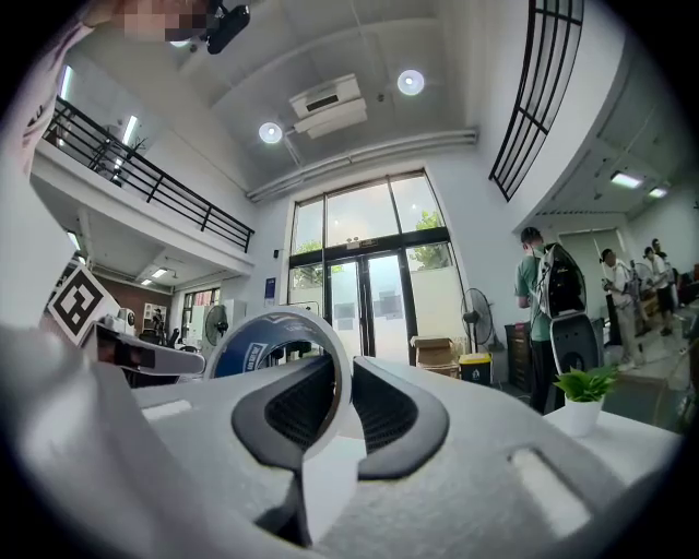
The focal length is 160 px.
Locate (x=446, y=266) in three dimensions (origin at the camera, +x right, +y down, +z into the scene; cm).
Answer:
(178.1, -16.0, 266.3)

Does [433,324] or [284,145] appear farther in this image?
[284,145]

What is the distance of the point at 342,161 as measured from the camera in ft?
11.097

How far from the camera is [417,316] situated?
2.607 m

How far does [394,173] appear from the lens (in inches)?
137.06

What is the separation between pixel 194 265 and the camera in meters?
3.504

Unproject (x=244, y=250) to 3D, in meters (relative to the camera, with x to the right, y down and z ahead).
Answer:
(-2.639, -0.661, 3.885)

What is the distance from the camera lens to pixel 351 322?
2.971 m

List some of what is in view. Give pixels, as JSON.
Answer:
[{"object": "roll", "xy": [249, 352]}]

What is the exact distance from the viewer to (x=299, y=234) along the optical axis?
394.5 centimetres

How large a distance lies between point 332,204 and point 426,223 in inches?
88.56

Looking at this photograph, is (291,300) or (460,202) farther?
(291,300)

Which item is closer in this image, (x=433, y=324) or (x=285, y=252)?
(x=433, y=324)

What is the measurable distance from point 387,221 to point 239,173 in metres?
4.130

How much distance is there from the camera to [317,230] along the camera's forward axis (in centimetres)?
377.5

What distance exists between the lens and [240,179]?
12.181 ft

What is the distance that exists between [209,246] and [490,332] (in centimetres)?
514.2

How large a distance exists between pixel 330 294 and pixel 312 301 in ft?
1.239
